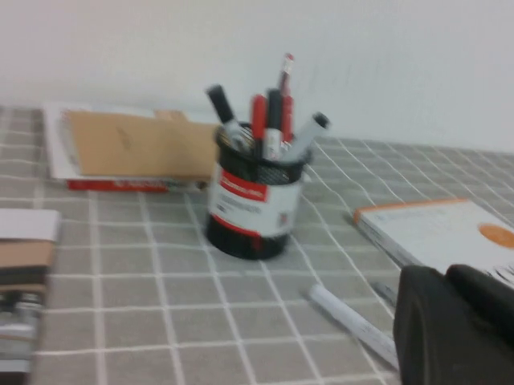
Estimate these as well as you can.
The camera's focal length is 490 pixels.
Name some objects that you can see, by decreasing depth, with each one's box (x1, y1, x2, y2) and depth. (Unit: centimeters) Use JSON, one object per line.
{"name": "brown cardboard piece", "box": [67, 111, 217, 180], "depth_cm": 56.6}
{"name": "white book", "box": [354, 199, 514, 287], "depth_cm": 52.7}
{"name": "white box", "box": [43, 102, 216, 192], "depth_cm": 49.0}
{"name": "red marker", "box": [281, 95, 294, 144], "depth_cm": 44.4}
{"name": "black marker", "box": [206, 84, 250, 152], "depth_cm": 44.0}
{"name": "red marker", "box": [251, 94, 267, 160], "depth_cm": 43.9}
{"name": "black marker", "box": [263, 88, 282, 160], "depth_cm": 43.7}
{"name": "black pen holder", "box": [206, 128, 312, 260], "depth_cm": 41.9}
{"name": "gray marker", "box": [280, 112, 330, 162], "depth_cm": 40.7}
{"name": "white marker", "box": [309, 285, 399, 370], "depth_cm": 37.6}

